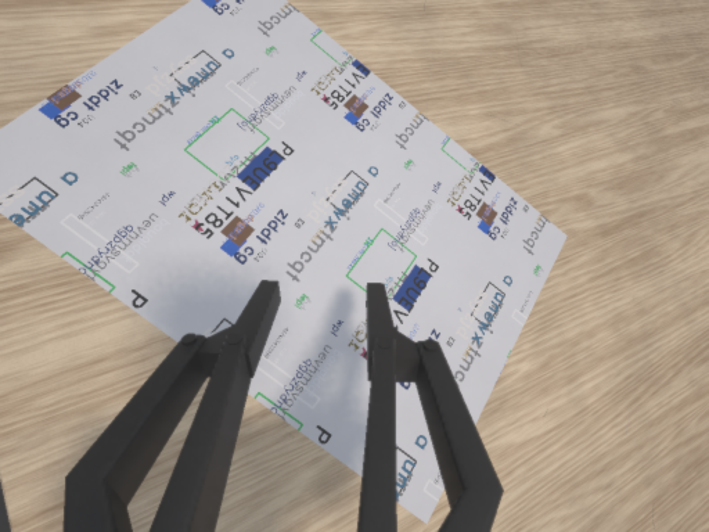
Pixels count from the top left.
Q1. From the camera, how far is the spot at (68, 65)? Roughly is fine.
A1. It's 17 cm away.

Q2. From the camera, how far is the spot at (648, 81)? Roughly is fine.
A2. It's 30 cm away.

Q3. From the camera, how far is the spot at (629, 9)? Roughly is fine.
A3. It's 31 cm away.

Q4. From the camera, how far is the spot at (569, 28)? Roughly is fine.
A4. It's 28 cm away.

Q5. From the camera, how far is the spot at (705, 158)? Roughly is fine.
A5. It's 29 cm away.

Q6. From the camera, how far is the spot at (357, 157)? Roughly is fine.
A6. It's 20 cm away.

